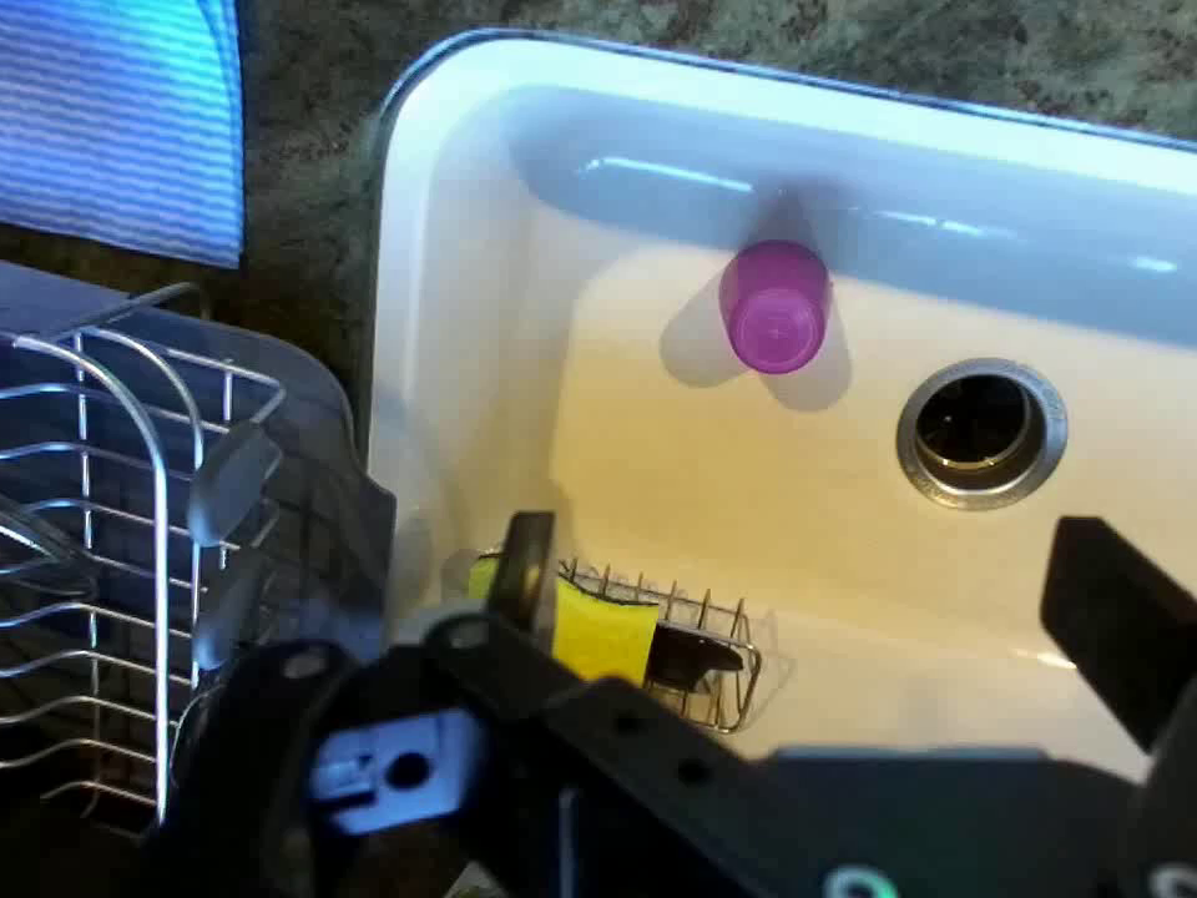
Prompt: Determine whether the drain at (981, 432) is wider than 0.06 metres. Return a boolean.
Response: true

